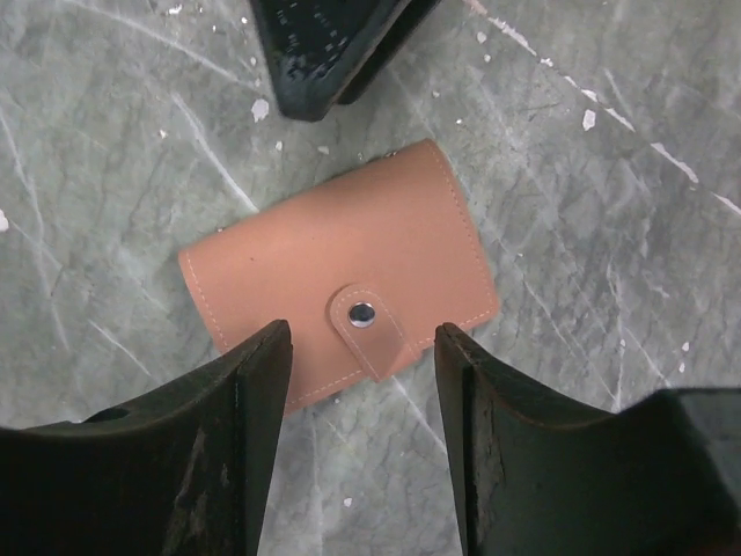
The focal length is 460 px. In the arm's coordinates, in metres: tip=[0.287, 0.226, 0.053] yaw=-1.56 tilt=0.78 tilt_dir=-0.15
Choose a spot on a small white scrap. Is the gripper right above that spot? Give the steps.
Small white scrap: pixel (261, 107)
Spot straight below the gripper: (362, 315)
Gap right in the picture ≈ -0.037 m
Gap up in the picture ≈ 0.078 m
Picture right, in the arm's axes = (cos(yaw), sin(yaw)) = (cos(-1.56), sin(-1.56)) = (0.011, -1.000)
Picture up, in the arm's axes = (-sin(yaw), cos(yaw)) = (1.000, 0.011)
Move = gap right × picture right + gap up × picture up = -0.037 × (0.011, -1.000) + 0.078 × (1.000, 0.011) = (0.078, 0.038) m
New position = tip + move = (0.287, 0.226) + (0.078, 0.038) = (0.365, 0.264) m
Distance to move = √(0.078² + 0.038²) = 0.087 m
Lined up (within 0.02 m)? 0.087 ≥ 0.02, so no
